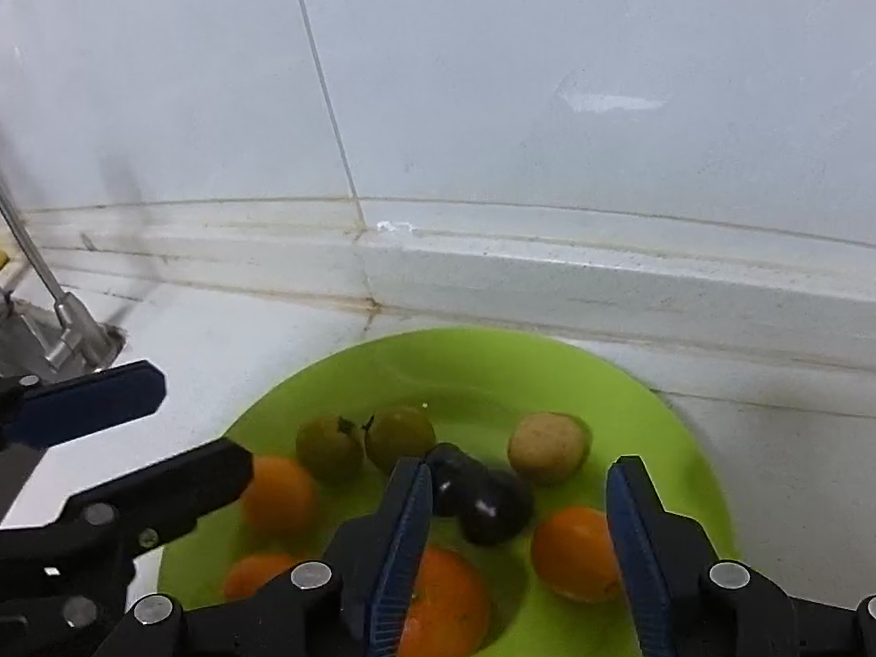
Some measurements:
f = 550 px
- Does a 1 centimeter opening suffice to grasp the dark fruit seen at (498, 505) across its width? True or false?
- false
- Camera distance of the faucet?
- Its depth is about 29.5 centimeters.
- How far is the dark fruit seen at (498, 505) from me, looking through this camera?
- Looks like 18.1 centimeters.
